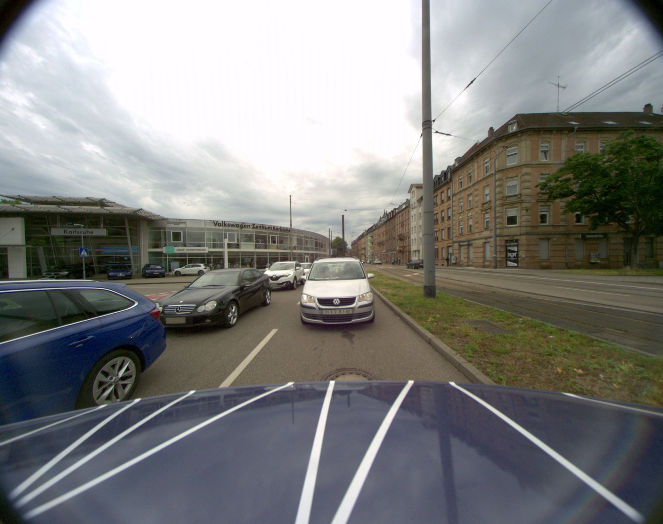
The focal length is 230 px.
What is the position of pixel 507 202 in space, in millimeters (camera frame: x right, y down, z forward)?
(20192, -7210, 26837)

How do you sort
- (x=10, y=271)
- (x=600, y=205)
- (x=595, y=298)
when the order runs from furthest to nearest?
(x=10, y=271), (x=600, y=205), (x=595, y=298)

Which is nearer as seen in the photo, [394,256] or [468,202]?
[468,202]

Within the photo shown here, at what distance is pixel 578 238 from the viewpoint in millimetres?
25997

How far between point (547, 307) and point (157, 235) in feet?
126

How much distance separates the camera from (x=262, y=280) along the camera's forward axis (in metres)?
8.09

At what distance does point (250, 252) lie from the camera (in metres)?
34.9

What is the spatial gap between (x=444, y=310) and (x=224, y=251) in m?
31.4

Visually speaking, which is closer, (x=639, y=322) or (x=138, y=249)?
(x=639, y=322)

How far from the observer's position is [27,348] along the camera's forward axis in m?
2.21

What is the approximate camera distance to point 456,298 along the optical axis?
9143mm

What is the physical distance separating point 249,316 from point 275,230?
31561 millimetres

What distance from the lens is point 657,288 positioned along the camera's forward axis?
38.4ft

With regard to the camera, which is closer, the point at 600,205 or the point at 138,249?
the point at 600,205

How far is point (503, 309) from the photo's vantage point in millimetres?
7362

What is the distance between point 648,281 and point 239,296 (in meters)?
23.0

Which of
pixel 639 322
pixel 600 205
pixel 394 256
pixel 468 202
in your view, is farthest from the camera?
pixel 394 256

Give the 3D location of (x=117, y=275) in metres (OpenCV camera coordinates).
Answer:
(-21.40, 1.07, 23.12)

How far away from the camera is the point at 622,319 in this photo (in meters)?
5.99

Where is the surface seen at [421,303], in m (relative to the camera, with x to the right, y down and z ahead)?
(3.03, 1.34, 7.99)

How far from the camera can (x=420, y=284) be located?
46.9 ft

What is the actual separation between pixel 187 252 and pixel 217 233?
18.4ft

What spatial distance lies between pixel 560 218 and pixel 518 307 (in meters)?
27.4
